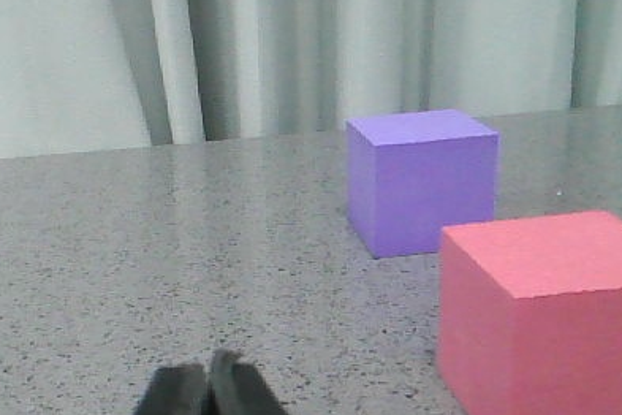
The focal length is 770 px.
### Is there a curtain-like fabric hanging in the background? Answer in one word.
Yes

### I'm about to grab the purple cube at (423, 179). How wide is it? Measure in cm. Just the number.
7.9

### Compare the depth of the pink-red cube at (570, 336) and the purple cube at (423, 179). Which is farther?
purple cube

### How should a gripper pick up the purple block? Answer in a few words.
Squeeze gently on two opposite sides

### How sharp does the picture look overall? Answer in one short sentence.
The picture is a little soft and grainy, with the dark gripper tips at the bottom looking blurry.

